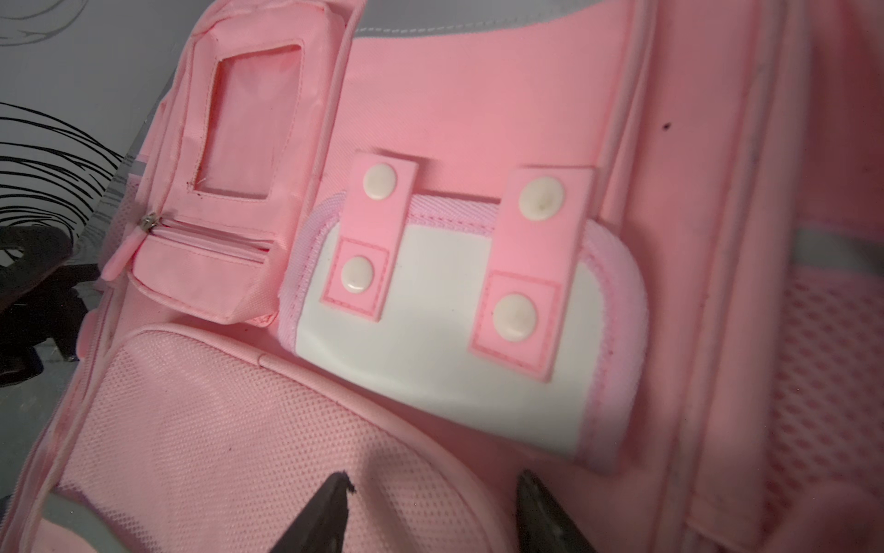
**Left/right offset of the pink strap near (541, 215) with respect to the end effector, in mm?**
Right: 31mm.

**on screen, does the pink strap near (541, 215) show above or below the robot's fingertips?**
Above.

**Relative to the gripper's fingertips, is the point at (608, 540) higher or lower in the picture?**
Lower.

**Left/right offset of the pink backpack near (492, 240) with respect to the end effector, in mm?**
Right: 17mm.

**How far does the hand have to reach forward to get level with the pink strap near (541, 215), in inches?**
About 1.0in.

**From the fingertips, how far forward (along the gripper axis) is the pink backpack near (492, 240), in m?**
About 0.029m.

